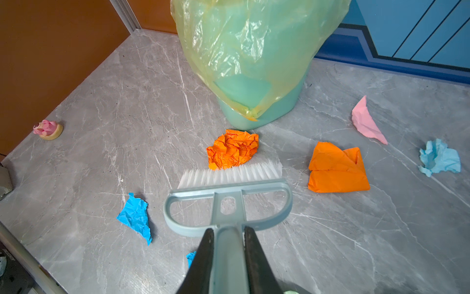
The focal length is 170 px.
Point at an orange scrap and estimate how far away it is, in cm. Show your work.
Position in the image: (234, 148)
Opposite edges: (207, 151), (258, 145)
Apparent span = √((258 − 207)² + (151 − 145)²) = 51 px
Physical span ≈ 11.6 cm
Distance from the camera = focal length × physical span / apparent span = 170 × 11.6 / 51 = 38.7 cm
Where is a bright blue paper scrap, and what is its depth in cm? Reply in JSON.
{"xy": [133, 216], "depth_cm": 34.6}
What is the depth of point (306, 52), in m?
0.201
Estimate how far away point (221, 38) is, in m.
0.158
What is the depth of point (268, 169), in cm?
15.4
